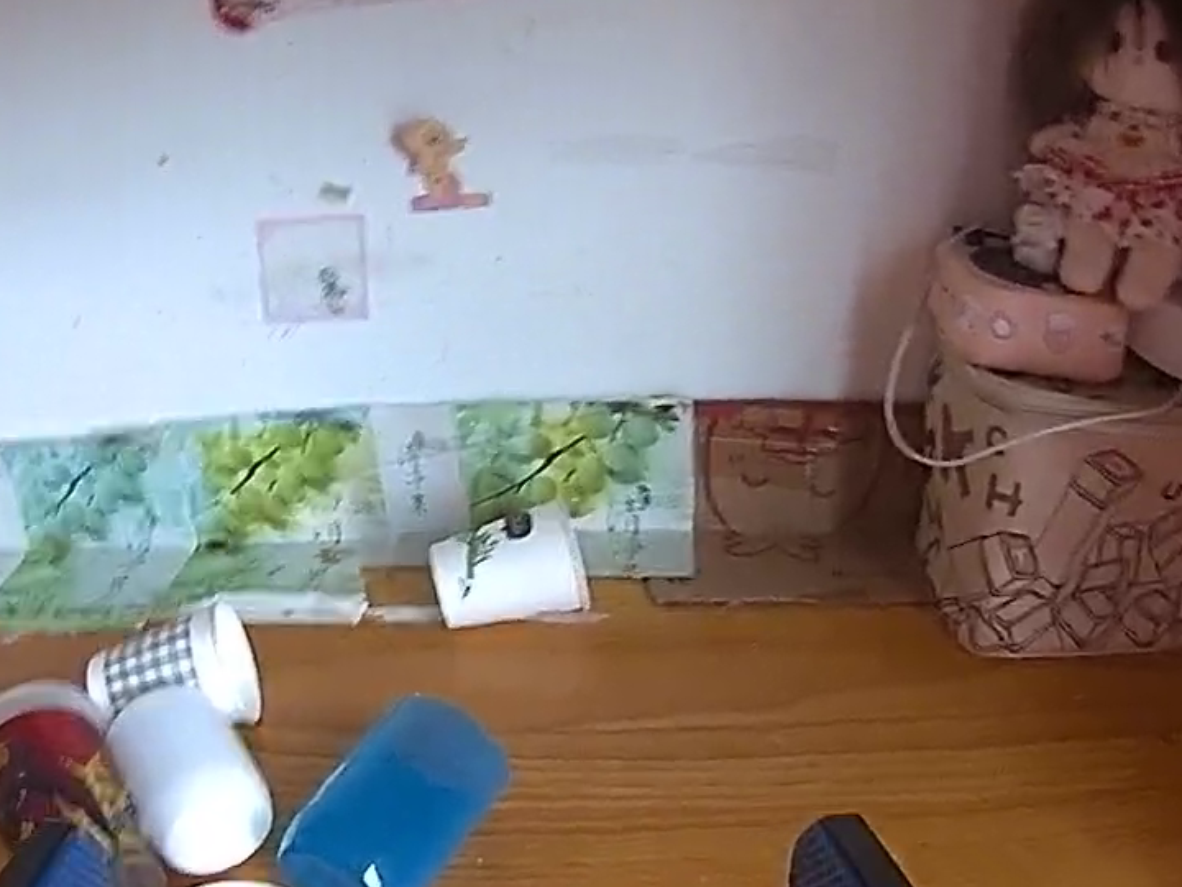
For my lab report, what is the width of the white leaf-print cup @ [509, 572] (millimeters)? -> approx. 89 millimeters
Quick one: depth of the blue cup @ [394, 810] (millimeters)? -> approx. 435 millimeters
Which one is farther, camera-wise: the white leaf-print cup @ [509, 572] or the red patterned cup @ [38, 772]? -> the white leaf-print cup
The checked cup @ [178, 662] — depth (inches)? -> approx. 21 inches
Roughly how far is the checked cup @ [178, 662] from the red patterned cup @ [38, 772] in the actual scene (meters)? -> approx. 0.11 meters
